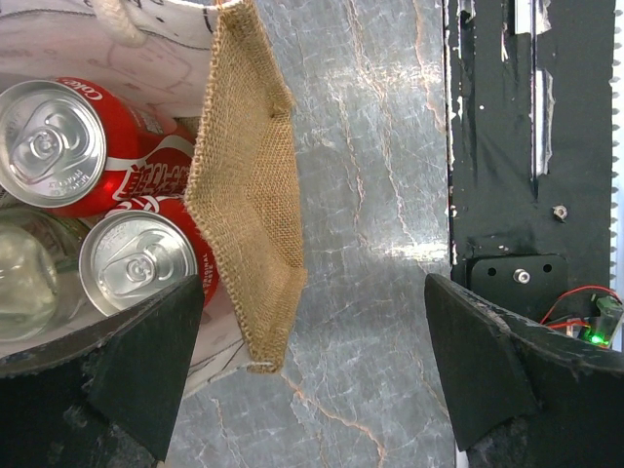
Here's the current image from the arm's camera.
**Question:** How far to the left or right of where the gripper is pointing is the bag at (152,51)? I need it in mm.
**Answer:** Looks like 68 mm left.

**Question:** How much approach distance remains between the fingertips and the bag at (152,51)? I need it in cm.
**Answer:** 8 cm ahead.

